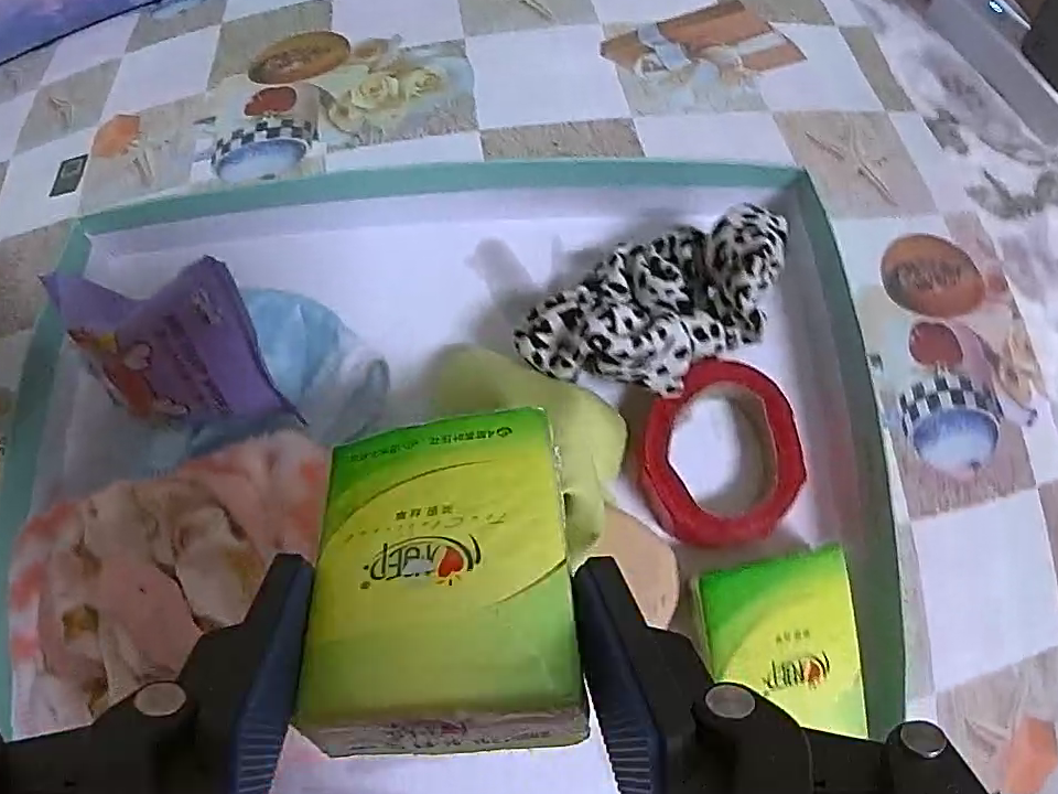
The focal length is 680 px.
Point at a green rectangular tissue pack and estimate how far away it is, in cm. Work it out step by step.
Pixel: (441, 590)
Edge pixels: (313, 588), (569, 570)
Span in the image = √((569 - 313)² + (588 - 570)²) = 257 px
Real span ≈ 4.3 cm
Depth = focal length · real span / span in the image = 680 · 4.3 / 257 = 11.4 cm
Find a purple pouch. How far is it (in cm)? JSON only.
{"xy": [176, 343], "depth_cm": 18.4}
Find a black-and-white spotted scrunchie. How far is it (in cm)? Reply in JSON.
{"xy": [656, 299], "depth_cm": 20.0}
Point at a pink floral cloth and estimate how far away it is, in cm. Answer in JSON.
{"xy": [139, 564], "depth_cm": 16.0}
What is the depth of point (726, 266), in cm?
18.6
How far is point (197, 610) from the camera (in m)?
0.15
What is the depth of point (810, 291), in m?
0.21
